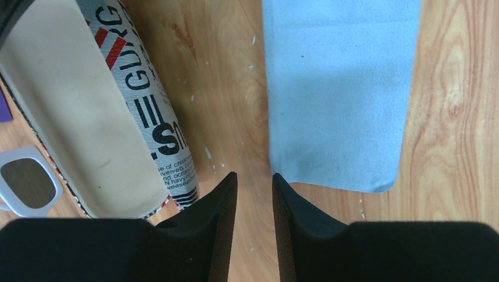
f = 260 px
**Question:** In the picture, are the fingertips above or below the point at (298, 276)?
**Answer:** Above.

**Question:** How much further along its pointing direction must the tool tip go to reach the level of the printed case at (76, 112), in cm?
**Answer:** 4 centimetres.

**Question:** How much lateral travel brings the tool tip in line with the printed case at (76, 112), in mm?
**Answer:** 118 millimetres to the left.

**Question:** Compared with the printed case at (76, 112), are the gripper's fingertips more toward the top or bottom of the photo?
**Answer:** Bottom.

